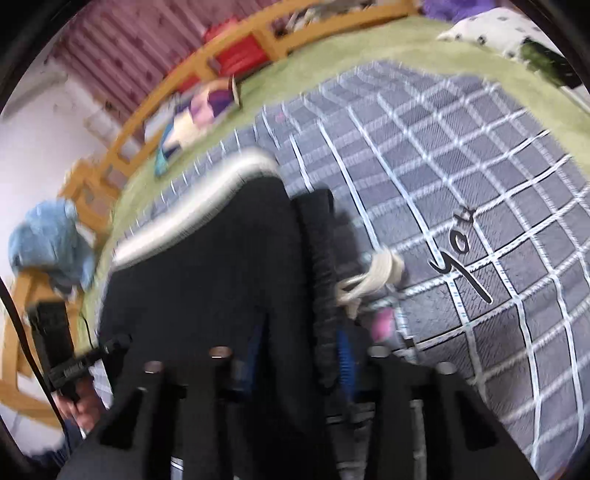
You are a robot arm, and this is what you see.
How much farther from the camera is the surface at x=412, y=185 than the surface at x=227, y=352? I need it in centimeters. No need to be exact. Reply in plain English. Roughly 10 cm.
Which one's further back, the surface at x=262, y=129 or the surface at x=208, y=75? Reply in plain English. The surface at x=208, y=75 lies farther out.
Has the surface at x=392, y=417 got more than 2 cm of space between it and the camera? yes
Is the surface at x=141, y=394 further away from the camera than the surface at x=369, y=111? no
